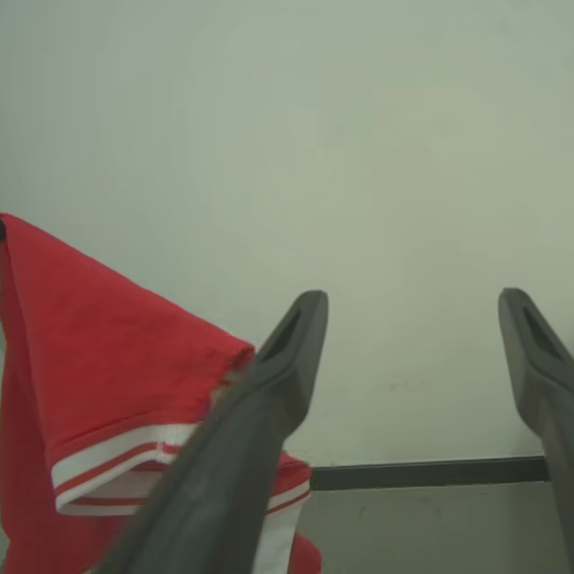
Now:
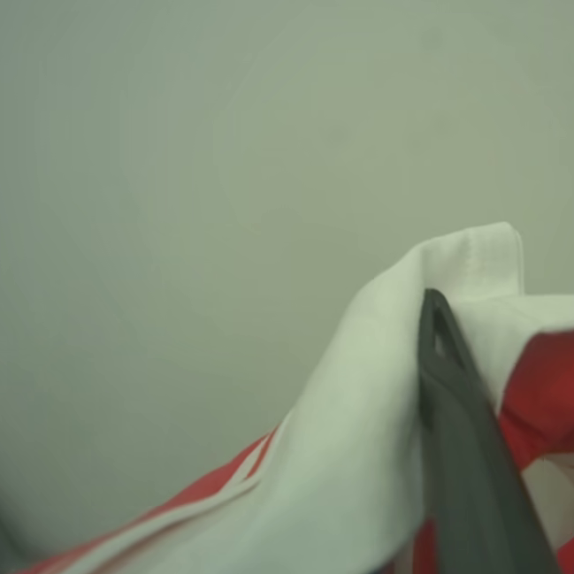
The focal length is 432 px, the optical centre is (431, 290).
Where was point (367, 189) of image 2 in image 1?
[443, 98]
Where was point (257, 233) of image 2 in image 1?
[325, 148]
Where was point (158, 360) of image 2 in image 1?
[225, 284]
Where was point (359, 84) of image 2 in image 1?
out of view
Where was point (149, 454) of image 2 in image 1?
hidden
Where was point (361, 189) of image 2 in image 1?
[436, 98]
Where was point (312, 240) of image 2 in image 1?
[382, 156]
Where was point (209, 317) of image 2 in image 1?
[275, 240]
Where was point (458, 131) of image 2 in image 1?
[548, 28]
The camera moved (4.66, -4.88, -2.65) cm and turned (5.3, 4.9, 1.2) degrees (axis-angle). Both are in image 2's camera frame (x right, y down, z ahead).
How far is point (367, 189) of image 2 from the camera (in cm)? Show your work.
Match in image 1: (443, 98)
Lens distortion: small
With the camera's turn undone = (443, 98) rotated by (-5.3, -4.9, -1.2) degrees = (403, 144)
Disparity in y = 144 − 189 = -45 px
Pixels from centre = 144 − 290 = -146 px
Depth = (focal length × move down − pixels from centre × move ahead) / disparity = (432 × (-4.88) − (-146) × (-2.65)) / (-45) = (-2108.16 − 386.9) / (-45) = -2495.06 / (-45) = 55.4 cm
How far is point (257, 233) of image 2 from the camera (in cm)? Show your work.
Match in image 1: (325, 148)
Lens distortion: small
With the camera's turn undone = (325, 148) rotated by (-5.3, -4.9, -1.2) degrees = (286, 191)
Disparity in y = 191 − 233 = -42 px
Pixels from centre = 191 − 290 = -99 px
Depth = (focal length × move down − pixels from centre × move ahead) / disparity = (432 × (-4.88) − (-99) × (-2.65)) / (-42) = (-2108.16 − 262.35) / (-42) = -2370.51 / (-42) = 56.4 cm
